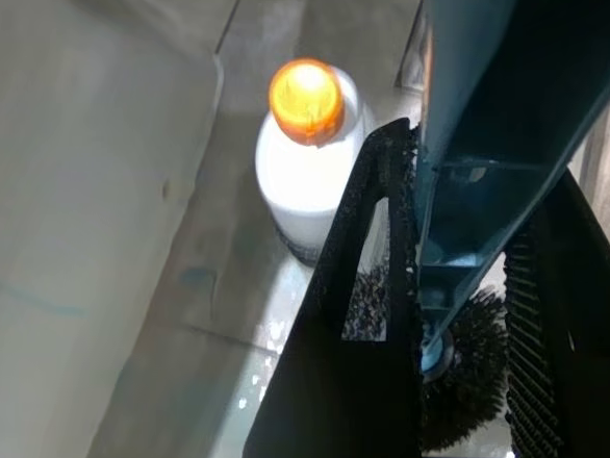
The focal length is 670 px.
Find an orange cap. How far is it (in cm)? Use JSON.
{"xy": [303, 91], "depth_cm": 28.8}
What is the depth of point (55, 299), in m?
0.40
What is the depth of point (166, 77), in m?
0.47
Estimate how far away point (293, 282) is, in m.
0.52
